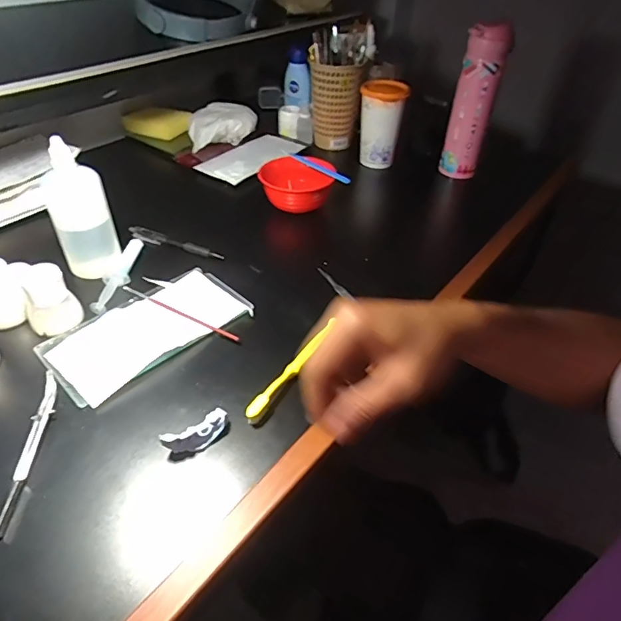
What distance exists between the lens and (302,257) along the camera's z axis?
2.497ft

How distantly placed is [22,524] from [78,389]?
0.119 meters

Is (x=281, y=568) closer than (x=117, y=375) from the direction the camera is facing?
No

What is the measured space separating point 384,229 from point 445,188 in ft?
0.400

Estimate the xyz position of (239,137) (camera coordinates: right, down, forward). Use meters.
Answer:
(-0.127, -0.309, 0.825)

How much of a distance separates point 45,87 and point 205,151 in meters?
0.318

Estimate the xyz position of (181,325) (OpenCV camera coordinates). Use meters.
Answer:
(-0.137, 0.016, 0.490)

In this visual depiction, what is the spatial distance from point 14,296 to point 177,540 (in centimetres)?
29.5

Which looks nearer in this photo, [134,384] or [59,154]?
[134,384]

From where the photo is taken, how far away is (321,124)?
2.748ft

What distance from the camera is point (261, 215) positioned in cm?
73.7

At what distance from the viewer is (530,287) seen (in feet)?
2.428

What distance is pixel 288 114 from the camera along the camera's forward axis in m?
0.869

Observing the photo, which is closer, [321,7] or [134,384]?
[134,384]

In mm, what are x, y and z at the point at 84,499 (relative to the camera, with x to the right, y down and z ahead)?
(-175, 146, 358)

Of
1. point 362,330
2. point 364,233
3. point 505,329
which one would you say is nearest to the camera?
point 362,330

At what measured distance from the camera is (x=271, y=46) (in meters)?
1.080

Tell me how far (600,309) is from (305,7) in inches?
29.55

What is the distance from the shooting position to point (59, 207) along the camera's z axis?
1.663ft

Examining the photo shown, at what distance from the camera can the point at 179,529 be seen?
35.3 centimetres

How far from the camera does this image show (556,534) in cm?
116.3

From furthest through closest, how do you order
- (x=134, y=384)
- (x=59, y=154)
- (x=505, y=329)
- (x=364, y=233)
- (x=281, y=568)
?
(x=364, y=233) > (x=281, y=568) > (x=59, y=154) > (x=134, y=384) > (x=505, y=329)
